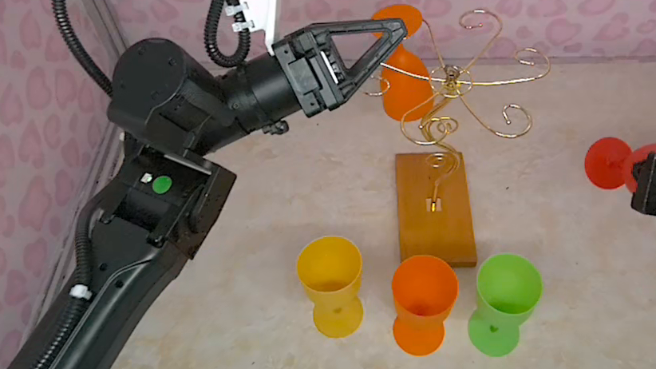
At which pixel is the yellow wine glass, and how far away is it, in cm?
(330, 269), 83.6 cm
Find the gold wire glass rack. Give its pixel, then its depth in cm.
(456, 81), 76.8 cm
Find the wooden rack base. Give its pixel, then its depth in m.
(434, 220), 0.990 m
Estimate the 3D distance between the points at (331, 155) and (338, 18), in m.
0.280
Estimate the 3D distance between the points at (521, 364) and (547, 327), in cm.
7.1
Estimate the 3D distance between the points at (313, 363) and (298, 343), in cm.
3.7
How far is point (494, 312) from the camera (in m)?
0.737
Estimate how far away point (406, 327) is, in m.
0.886
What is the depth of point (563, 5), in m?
1.166
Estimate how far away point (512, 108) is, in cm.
71.2
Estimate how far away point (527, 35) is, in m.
1.220
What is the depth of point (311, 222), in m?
1.002
